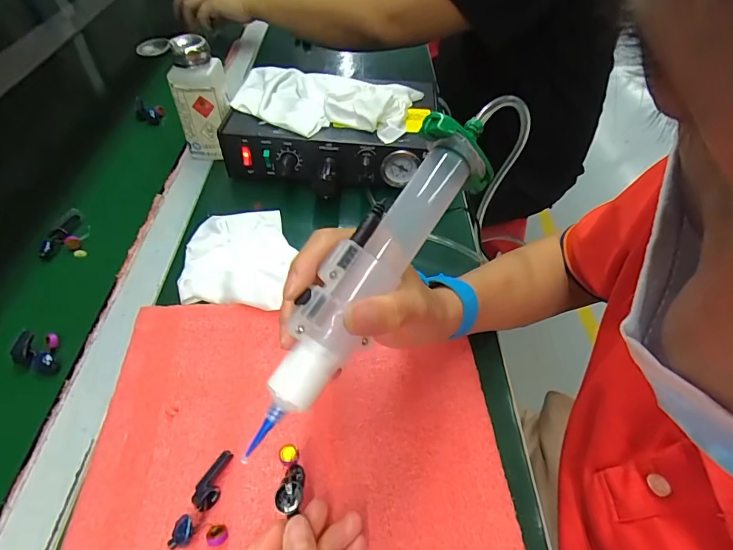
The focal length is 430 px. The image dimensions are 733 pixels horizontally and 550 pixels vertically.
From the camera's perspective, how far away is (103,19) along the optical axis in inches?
46.47

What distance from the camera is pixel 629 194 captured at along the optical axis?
0.981 feet

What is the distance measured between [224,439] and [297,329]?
0.436 feet

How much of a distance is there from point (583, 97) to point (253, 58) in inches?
25.64

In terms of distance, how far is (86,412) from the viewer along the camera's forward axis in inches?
11.97

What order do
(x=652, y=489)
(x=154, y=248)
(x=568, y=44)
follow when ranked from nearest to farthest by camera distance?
1. (x=652, y=489)
2. (x=154, y=248)
3. (x=568, y=44)

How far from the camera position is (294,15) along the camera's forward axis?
0.62 m

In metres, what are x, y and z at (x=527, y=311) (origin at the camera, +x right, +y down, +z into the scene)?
(0.135, 0.031, 0.356)

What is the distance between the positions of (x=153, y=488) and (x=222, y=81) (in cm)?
39.7

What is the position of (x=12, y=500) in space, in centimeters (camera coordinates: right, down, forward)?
(-22.1, 14.1, 26.6)

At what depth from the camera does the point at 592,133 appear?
3.032 ft

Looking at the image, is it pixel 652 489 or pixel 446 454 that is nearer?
pixel 652 489

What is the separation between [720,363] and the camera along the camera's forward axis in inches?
2.76

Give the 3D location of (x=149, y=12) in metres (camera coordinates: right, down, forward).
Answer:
(-0.577, -0.698, 1.134)

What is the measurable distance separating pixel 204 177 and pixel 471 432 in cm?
37.9

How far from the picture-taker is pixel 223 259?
0.38 metres

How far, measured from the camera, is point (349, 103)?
0.45m

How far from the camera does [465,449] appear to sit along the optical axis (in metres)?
0.29

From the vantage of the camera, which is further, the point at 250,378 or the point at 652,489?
the point at 250,378

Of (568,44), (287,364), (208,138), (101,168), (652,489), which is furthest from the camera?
(101,168)

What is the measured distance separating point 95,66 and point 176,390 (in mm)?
1476

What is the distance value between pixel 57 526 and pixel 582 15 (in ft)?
3.05

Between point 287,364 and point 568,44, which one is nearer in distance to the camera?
point 287,364
